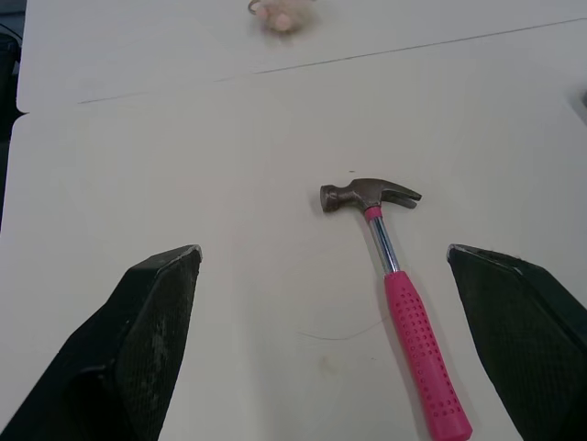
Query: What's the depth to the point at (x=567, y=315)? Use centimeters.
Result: 6.3 centimeters
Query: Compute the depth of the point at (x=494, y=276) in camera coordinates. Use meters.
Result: 0.081 meters
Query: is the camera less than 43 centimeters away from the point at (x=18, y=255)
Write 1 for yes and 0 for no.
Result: 1
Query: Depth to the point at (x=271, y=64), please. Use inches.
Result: 14.6 inches
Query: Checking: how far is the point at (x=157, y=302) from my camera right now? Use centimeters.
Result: 7.2 centimeters
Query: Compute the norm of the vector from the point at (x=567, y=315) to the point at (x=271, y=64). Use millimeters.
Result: 361 millimeters
